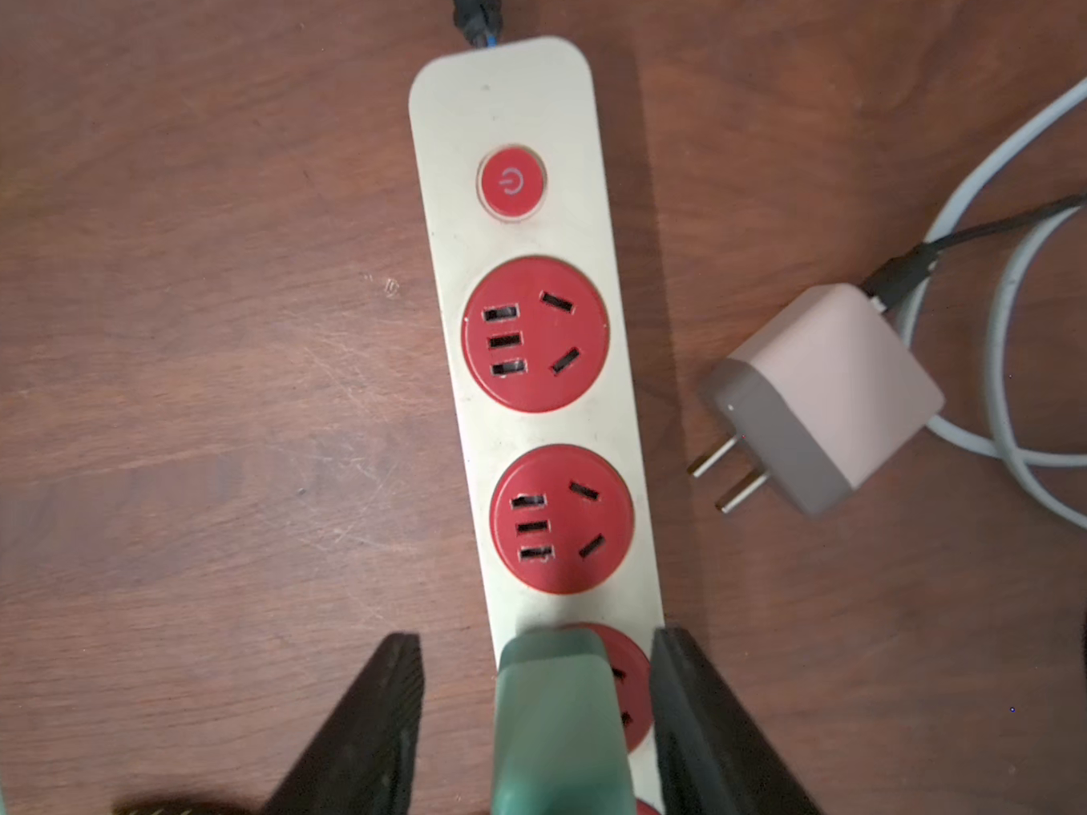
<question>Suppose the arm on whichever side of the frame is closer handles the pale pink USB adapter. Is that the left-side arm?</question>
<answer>no</answer>
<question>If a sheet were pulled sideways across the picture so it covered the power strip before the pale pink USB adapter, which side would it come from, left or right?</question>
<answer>left</answer>
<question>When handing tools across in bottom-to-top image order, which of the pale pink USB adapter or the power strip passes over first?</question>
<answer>the pale pink USB adapter</answer>
